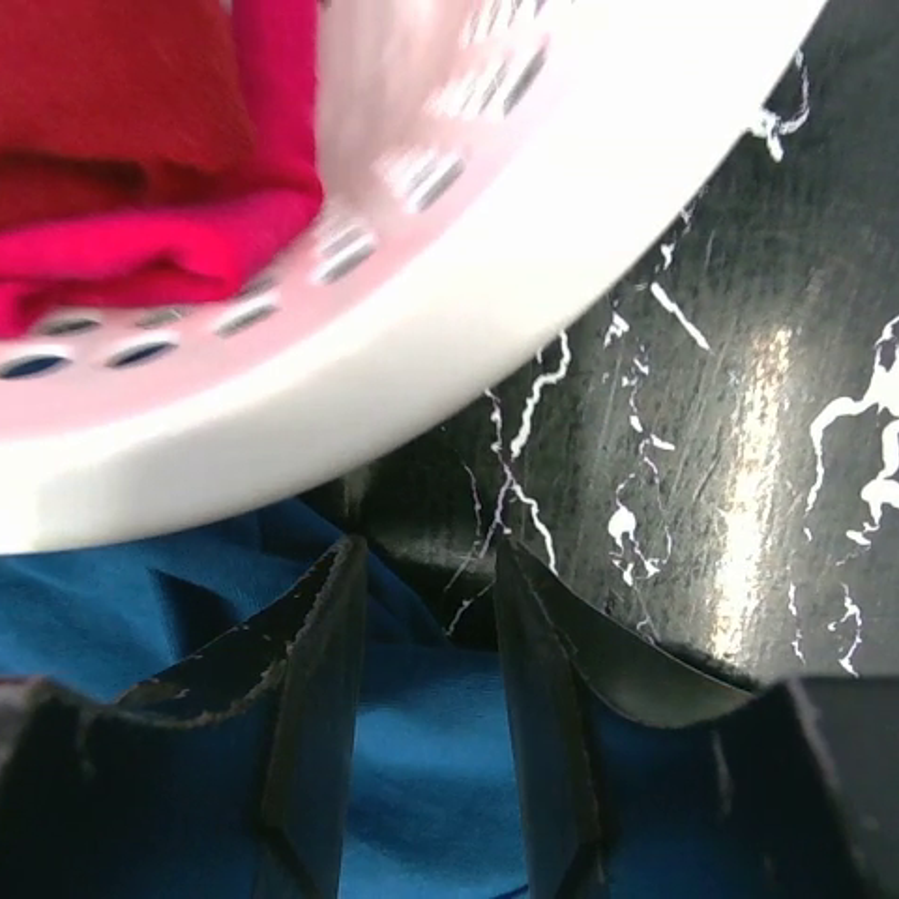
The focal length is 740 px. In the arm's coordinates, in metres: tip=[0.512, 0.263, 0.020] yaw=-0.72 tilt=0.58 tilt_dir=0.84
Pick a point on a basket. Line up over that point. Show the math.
Basket: pixel (392, 356)
Where the gripper would land: (427, 538)
Offset right in the image ≈ -0.002 m
Offset up in the image ≈ 0.052 m
Image right, in the arm's axes = (cos(yaw), sin(yaw)) = (cos(-0.72), sin(-0.72)) = (0.752, -0.659)
Image up, in the arm's axes = (-sin(yaw), cos(yaw)) = (0.659, 0.752)
Move = offset right × image right + offset up × image up = -0.002 × (0.752, -0.659) + 0.052 × (0.659, 0.752) = (0.033, 0.040) m
Goal = tip + move = (0.512, 0.263) + (0.033, 0.040) = (0.545, 0.303) m
Distance to move = √(0.033² + 0.040²) = 0.052 m
Lined up already (within 0.02 m)? 0.052 ≥ 0.02, so no
